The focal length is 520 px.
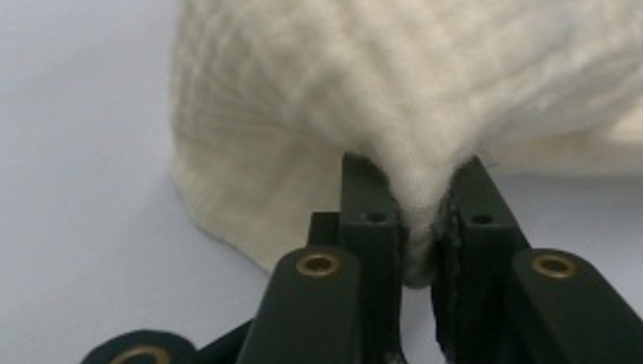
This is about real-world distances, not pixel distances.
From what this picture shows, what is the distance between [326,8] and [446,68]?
2.3 cm

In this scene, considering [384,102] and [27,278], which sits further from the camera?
[27,278]

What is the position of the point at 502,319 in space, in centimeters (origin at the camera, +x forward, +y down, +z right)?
(8.1, 2.2, 2.9)

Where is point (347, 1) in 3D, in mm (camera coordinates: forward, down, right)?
(91, -31, 5)

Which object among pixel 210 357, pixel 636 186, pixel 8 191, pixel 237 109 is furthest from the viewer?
pixel 636 186

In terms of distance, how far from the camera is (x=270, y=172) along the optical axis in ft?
0.393

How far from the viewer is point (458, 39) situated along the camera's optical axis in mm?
90

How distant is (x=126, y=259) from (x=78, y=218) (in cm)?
1.6

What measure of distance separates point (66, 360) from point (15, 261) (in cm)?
2.7

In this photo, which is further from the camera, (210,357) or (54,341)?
(54,341)

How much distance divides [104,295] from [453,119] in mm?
93

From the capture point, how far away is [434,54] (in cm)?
9.0

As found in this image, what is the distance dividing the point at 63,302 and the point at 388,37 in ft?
0.318

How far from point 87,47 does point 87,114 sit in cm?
2.2

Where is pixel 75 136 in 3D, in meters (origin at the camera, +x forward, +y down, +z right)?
(0.145, -0.012, -0.064)

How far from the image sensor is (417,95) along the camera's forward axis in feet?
0.291

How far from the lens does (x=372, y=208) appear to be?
8.5 cm

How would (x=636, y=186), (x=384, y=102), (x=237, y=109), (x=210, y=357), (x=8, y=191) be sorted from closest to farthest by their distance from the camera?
(x=210, y=357), (x=384, y=102), (x=237, y=109), (x=8, y=191), (x=636, y=186)

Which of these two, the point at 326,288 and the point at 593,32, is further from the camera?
the point at 593,32

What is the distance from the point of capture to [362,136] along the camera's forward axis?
93 mm

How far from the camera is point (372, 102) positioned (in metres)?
0.090

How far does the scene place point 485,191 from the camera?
9.0 cm

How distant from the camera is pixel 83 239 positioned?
13.4 centimetres
